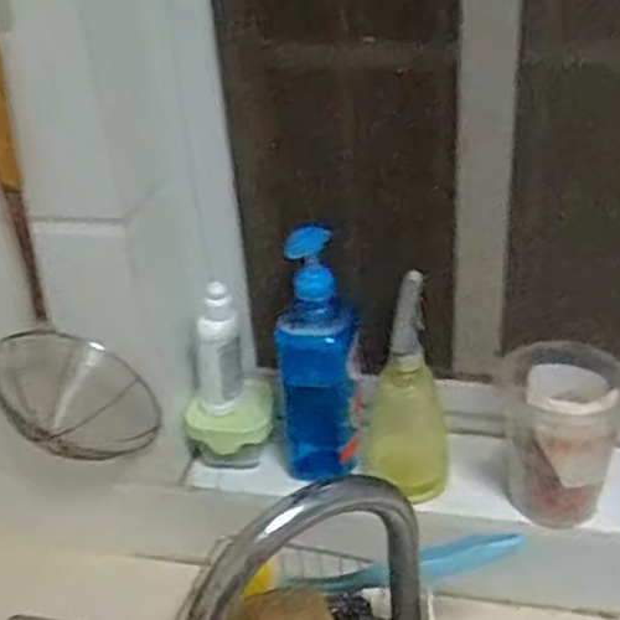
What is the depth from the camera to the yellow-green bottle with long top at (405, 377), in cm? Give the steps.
Opposite edges: (421, 272), (402, 493)
True span across the view ≈ 21.0 cm
Apparent span = √((421 - 402)² + (493 - 272)²) = 222 px
Focal length ≈ 790 px
Distance = focal length × true span / apparent span = 790 × 21.0 / 222 = 74.7 cm
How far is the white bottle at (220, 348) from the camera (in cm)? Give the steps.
Opposite edges: (216, 281), (221, 414)
True span across the view ≈ 13.4 cm
Apparent span = √((221 - 216)² + (414 - 281)²) = 133 px
Distance = focal length × true span / apparent span = 790 × 13.4 / 133 = 79.6 cm
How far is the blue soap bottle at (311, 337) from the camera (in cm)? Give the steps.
Opposite edges: (312, 223), (312, 481)
True span across the view ≈ 25.2 cm
Apparent span = 481 - 223 = 258 px
Distance = focal length × true span / apparent span = 790 × 25.2 / 258 = 77.2 cm
